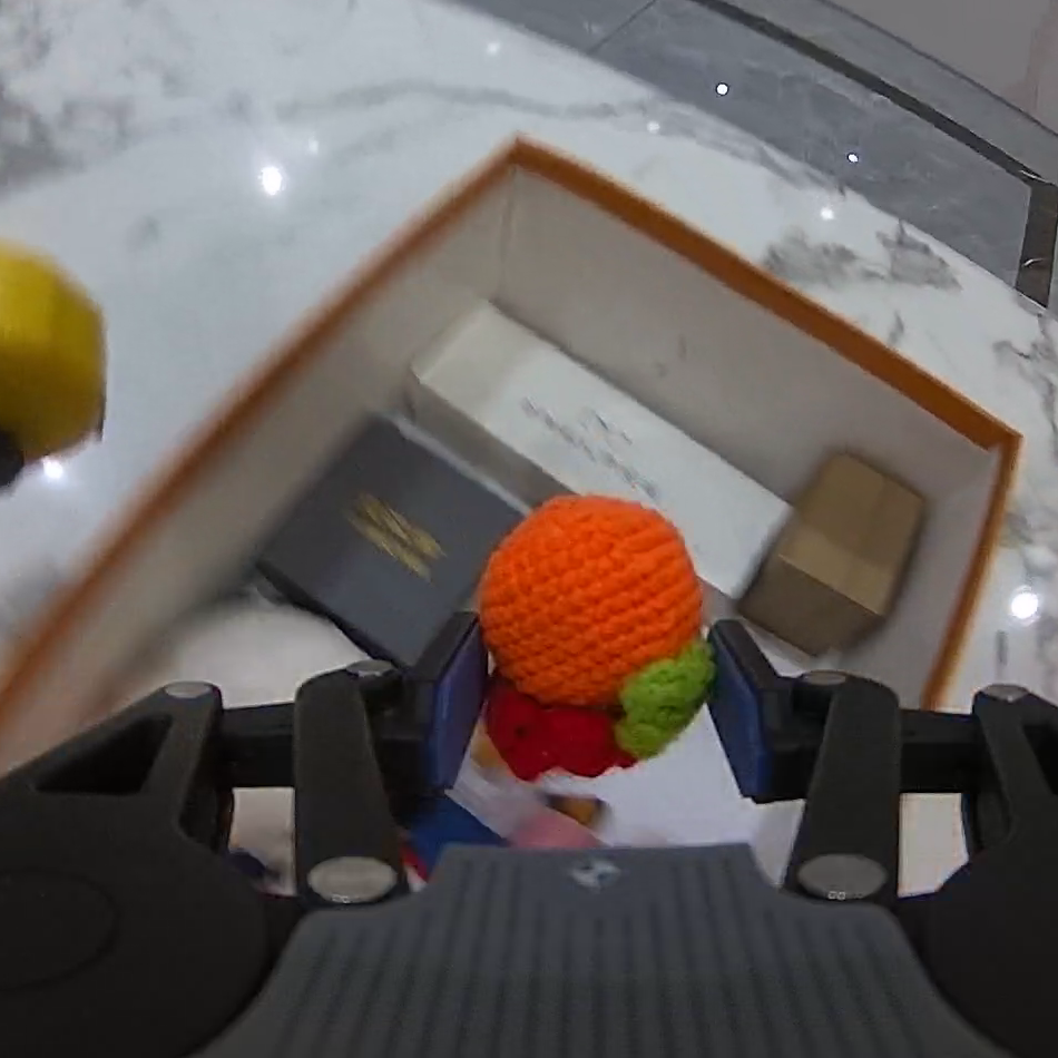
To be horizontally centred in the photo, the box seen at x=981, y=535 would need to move left.
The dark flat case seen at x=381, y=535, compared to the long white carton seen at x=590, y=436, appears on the left side in the image.
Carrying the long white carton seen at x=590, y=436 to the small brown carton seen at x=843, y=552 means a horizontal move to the right in the frame.
